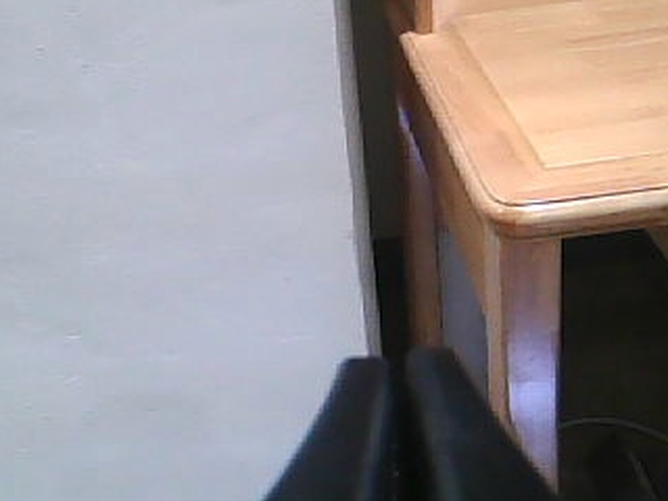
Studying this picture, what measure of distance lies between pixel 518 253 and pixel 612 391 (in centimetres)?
97.7

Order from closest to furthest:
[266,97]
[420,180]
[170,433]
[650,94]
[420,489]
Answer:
[420,489], [650,94], [266,97], [420,180], [170,433]

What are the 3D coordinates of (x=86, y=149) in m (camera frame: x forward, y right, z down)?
(0.833, -0.196, -0.081)

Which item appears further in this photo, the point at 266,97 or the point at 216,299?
the point at 216,299

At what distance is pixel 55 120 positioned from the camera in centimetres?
81.8

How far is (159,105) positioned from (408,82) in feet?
0.648

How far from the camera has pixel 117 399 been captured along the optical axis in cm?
95.2

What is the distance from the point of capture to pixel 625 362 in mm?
1557

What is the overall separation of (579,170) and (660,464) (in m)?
0.903

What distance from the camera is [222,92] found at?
2.692 ft

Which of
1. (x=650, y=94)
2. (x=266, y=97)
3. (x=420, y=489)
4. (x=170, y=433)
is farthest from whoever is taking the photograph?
(x=170, y=433)

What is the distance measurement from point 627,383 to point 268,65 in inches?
36.14

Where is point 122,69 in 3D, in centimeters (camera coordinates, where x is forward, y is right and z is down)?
(80.3, -16.3, -14.0)

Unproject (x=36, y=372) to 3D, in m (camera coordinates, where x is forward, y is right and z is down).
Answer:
(0.929, -0.256, 0.105)

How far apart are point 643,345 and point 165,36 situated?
1.043 m

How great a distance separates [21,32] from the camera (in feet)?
2.563

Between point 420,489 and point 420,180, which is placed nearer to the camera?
point 420,489

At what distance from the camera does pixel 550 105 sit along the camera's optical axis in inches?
26.64

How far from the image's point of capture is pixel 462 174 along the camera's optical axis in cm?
62.3

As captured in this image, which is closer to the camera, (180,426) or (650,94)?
(650,94)

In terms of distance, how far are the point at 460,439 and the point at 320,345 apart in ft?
2.804

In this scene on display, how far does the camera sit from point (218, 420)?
0.976m

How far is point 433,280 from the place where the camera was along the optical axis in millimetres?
952
